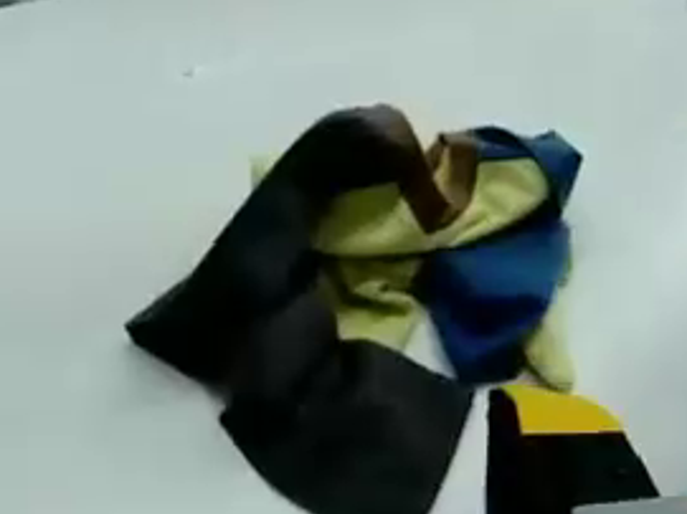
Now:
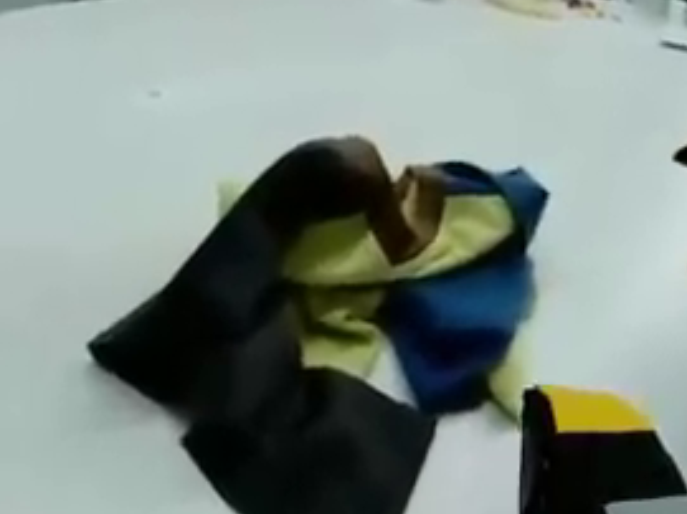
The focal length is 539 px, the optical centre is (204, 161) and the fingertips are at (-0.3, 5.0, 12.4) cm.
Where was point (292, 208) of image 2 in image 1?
[323, 180]
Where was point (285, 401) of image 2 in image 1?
[321, 374]
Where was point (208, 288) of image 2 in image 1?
[241, 262]
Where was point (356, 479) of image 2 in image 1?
[391, 453]
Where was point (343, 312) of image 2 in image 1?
[378, 283]
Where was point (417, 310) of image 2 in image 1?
[452, 279]
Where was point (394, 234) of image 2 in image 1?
[427, 202]
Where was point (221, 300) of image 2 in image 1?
[255, 274]
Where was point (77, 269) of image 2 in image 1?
[112, 251]
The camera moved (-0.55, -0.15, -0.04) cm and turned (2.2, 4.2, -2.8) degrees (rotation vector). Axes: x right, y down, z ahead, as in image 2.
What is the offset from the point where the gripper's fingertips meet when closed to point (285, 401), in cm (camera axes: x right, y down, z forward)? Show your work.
Match in image 1: (321, 374)
Lens distortion: too large to triangulate
Depth ≈ 21.5 cm
Right of the camera ≈ 3.5 cm
Down from the camera ≈ 10.4 cm
From the fingertips = (right, down, depth) - fingertips = (3.5, 10.4, 21.5) - (-0.3, 5.0, 12.4) = (3.8, 5.4, 9.1) cm
Between the fingers? no
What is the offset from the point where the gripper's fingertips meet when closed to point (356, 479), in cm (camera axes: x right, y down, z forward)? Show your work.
Match in image 1: (391, 453)
Lens distortion: too large to triangulate
Depth ≈ 18.3 cm
Right of the camera ≈ 6.1 cm
Down from the camera ≈ 12.8 cm
From the fingertips = (right, down, depth) - fingertips = (6.1, 12.8, 18.3) - (-0.3, 5.0, 12.4) = (6.4, 7.8, 5.9) cm
Between the fingers? no
